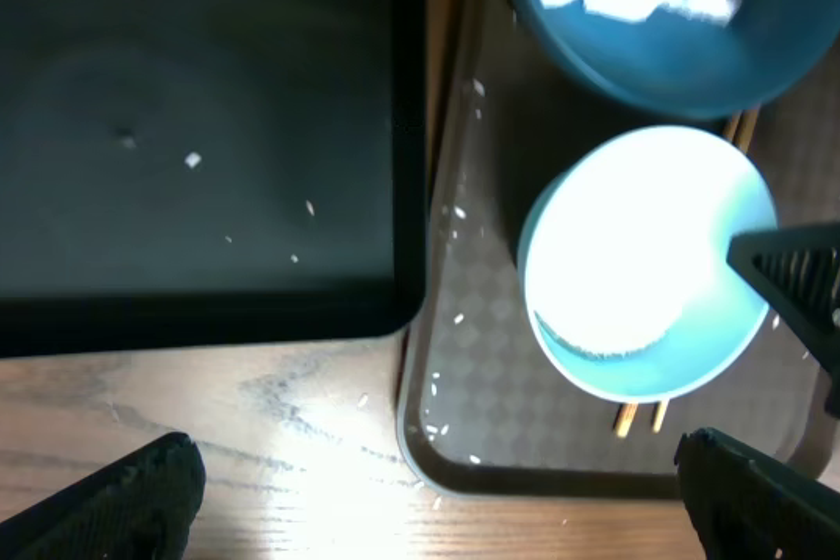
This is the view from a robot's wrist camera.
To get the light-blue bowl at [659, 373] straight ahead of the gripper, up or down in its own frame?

Down.

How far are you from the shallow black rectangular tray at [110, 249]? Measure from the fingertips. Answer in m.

0.216 m.

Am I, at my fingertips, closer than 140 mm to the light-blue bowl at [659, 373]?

No.

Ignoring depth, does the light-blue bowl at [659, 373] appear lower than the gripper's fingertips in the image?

No.

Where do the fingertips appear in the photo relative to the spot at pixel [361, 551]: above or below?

Above.

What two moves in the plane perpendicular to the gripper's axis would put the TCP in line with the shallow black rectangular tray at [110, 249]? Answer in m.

Left: 0.154 m / down: 0.021 m.

